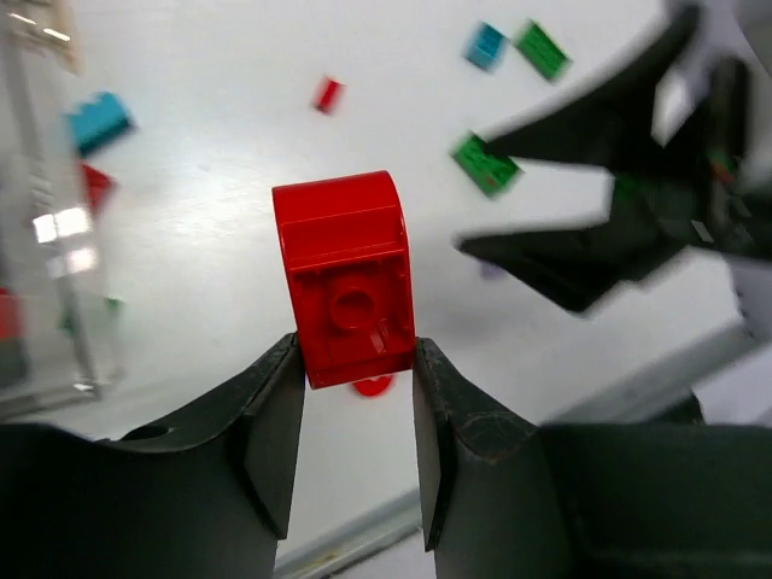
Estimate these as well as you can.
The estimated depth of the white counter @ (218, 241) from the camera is 0.412 meters.
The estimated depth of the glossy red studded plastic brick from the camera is 0.123 meters.
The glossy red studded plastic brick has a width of 0.031 meters.
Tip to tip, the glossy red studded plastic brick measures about 0.057 meters.
